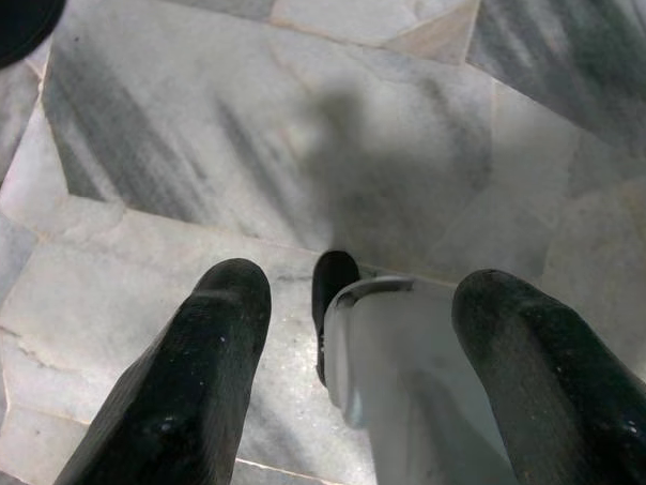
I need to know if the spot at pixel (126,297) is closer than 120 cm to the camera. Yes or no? yes
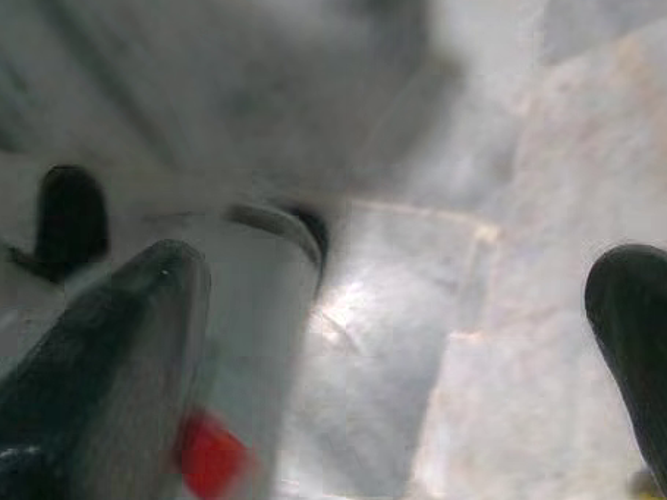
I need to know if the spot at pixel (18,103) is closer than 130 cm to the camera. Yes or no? yes
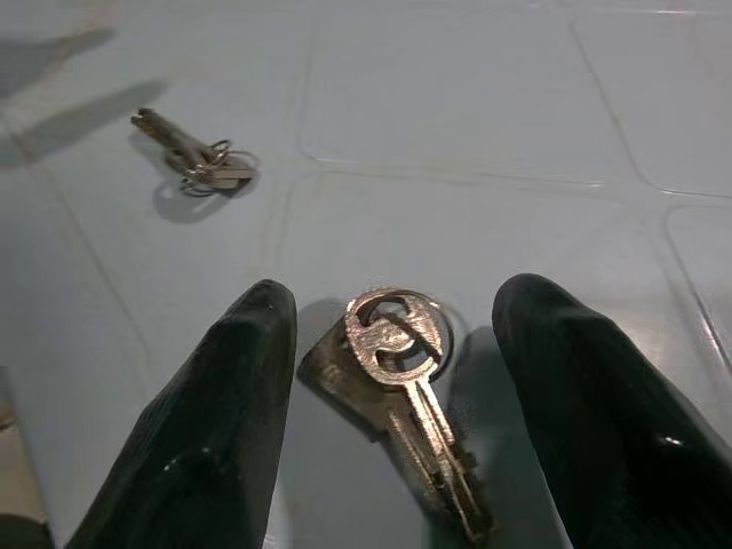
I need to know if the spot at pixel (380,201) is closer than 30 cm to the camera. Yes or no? yes
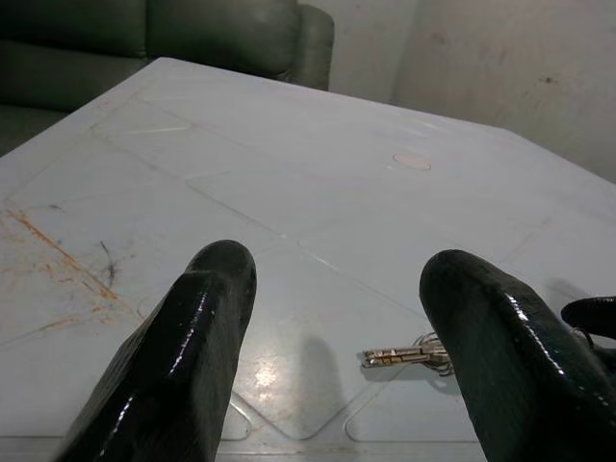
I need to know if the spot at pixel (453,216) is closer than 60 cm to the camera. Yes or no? yes
